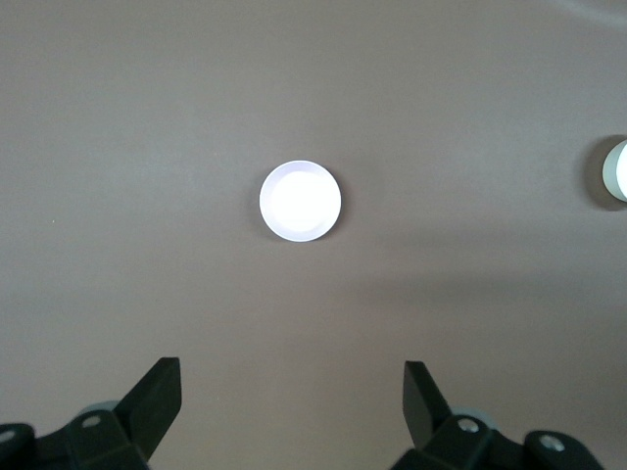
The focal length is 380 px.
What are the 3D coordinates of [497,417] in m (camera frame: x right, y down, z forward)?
(0.301, 0.297, 0.627)

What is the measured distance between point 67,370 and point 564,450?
73.9 cm

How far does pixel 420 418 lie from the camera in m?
0.12

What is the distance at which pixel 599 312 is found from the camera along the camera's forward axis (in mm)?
610

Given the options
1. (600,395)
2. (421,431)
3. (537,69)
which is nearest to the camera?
(421,431)

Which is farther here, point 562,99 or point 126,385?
point 126,385

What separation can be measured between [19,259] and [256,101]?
46.4 centimetres

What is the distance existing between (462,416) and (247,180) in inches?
20.99

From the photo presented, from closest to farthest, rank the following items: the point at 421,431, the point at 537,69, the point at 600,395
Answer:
the point at 421,431 < the point at 537,69 < the point at 600,395

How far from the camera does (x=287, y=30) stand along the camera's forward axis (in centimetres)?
57.7

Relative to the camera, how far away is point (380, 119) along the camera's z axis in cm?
58.9

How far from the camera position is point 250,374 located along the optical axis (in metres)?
0.63

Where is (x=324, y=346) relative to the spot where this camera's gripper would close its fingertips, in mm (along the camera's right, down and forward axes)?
(24, 113, 457)

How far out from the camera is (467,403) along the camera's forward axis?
0.63m

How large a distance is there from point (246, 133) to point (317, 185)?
13.9cm

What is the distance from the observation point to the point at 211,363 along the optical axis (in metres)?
0.63

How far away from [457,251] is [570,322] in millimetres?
222

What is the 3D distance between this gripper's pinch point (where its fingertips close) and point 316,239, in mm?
447

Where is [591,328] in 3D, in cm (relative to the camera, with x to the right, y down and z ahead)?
(44.7, 14.5, 61.2)

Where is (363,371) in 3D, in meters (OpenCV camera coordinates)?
(0.078, 0.218, 0.625)

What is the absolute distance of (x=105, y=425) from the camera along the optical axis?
0.10 metres

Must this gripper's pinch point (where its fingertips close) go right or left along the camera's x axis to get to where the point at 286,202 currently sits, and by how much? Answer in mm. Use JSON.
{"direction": "left", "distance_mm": 36}

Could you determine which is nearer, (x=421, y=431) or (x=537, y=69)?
(x=421, y=431)

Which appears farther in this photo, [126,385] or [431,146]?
[126,385]

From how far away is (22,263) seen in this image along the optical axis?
0.61 m

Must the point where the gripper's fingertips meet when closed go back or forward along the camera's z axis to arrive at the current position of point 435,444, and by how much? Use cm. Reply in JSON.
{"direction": "back", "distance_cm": 6.8}

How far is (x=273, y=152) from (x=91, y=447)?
53.7cm
